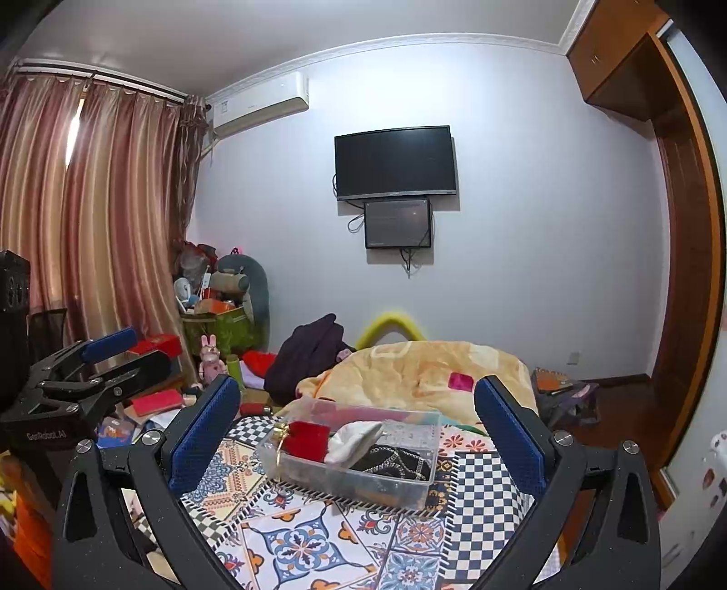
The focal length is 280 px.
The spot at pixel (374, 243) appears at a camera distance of 1647 millimetres.
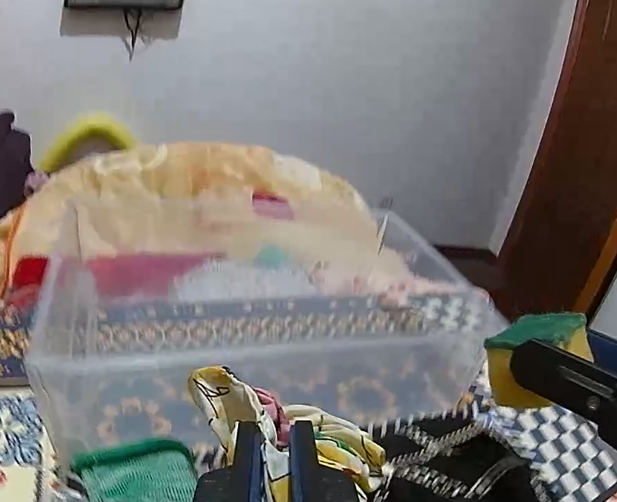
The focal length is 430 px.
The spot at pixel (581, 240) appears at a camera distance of 1854 millimetres.
